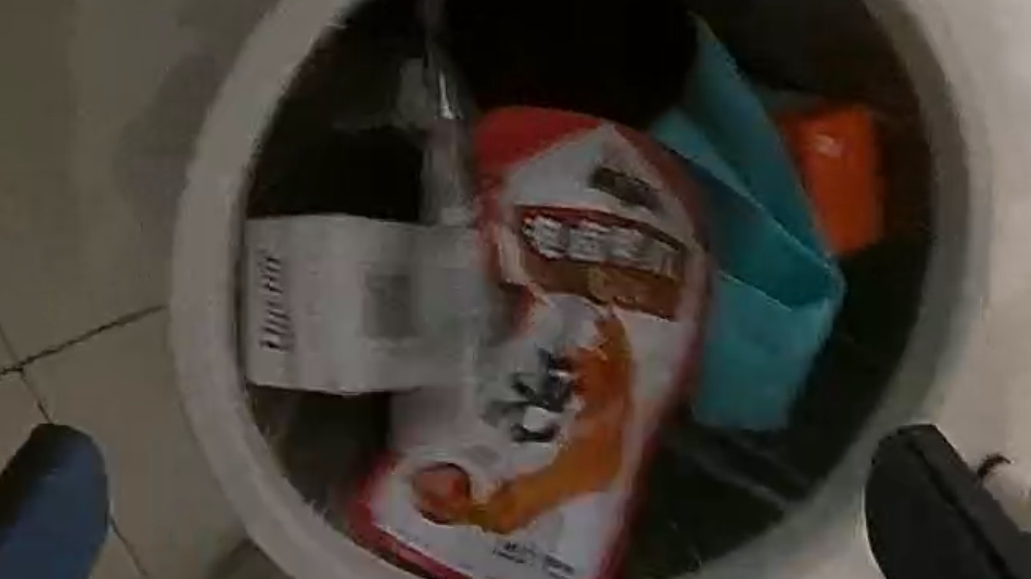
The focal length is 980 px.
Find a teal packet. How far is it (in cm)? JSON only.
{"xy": [766, 256], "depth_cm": 28.9}
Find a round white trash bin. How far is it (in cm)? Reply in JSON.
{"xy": [216, 224], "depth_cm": 22.5}
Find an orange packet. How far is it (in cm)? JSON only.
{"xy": [836, 159], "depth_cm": 29.1}
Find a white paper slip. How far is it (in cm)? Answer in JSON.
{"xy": [338, 306], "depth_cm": 24.5}
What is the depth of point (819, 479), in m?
0.300
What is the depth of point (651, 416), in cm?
29.3
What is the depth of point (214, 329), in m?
0.230
